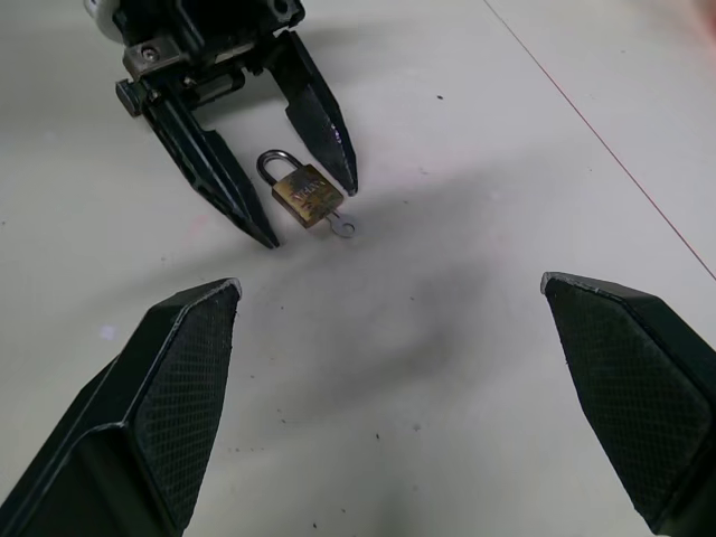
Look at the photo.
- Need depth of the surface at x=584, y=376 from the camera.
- I'd say 8.7 cm.
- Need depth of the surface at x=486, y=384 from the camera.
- I'd say 17.7 cm.
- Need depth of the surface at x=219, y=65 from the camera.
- I'd say 17.9 cm.
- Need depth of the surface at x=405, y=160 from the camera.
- I'd say 22.7 cm.
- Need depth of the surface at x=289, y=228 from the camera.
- I'd say 19.3 cm.
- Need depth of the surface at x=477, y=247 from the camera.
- I'd say 21.2 cm.
